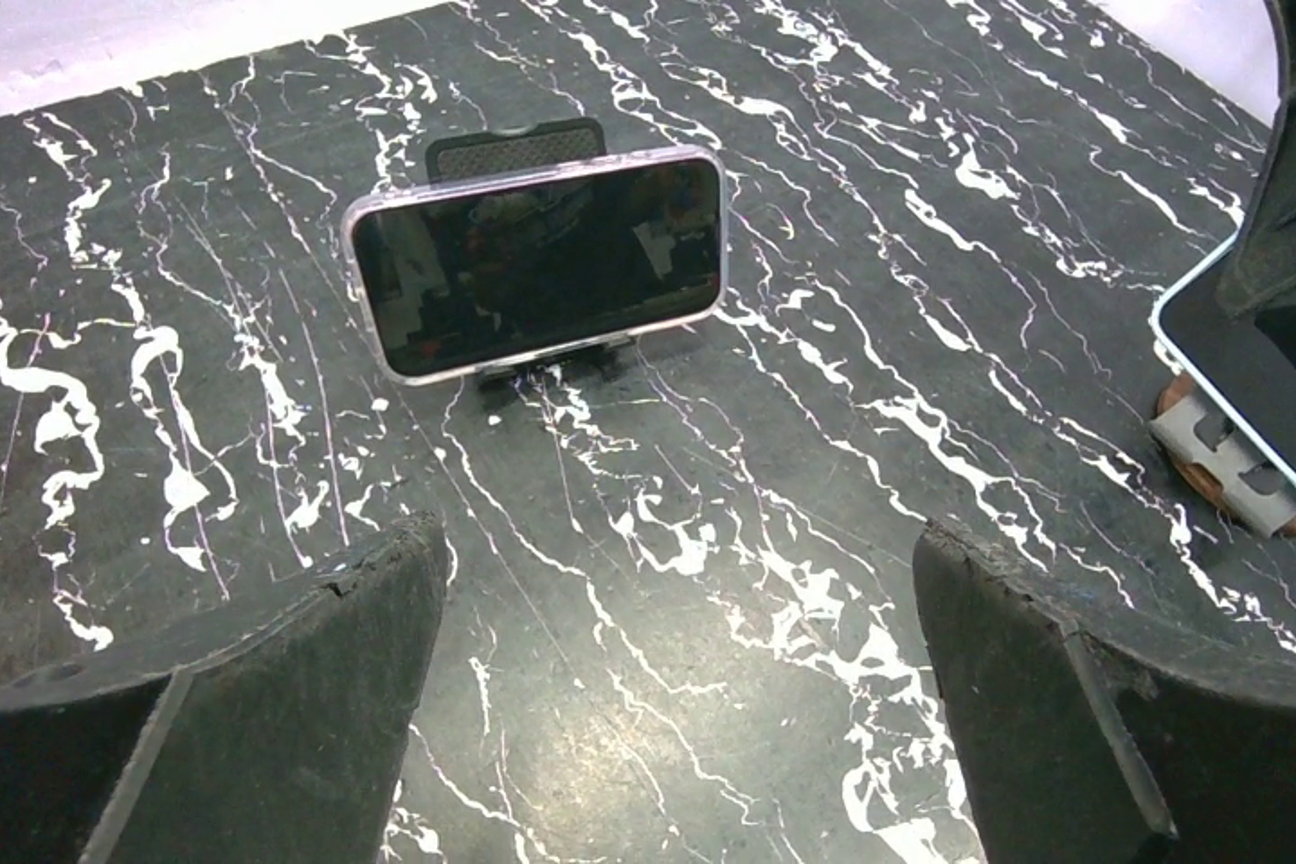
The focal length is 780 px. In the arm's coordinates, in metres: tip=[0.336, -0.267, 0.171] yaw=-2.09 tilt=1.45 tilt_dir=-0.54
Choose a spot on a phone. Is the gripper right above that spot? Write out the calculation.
Phone: pixel (517, 269)
Where the gripper would land: (624, 722)
Gap right in the picture ≈ -0.053 m
Gap up in the picture ≈ 0.156 m
Picture right, in the arm's axes = (cos(yaw), sin(yaw)) = (cos(-2.09), sin(-2.09)) = (-0.496, -0.868)
Picture up, in the arm's axes = (-sin(yaw), cos(yaw)) = (0.868, -0.496)
Move = gap right · picture right + gap up · picture up = -0.053 · (-0.496, -0.868) + 0.156 · (0.868, -0.496) = (0.162, -0.031) m
Goal = tip + move = (0.336, -0.267) + (0.162, -0.031) = (0.498, -0.298) m
Length of the move = √(0.162² + (-0.031)²) = 0.165 m
Lined up (within 0.02 m)? 0.165 ≥ 0.02, so no
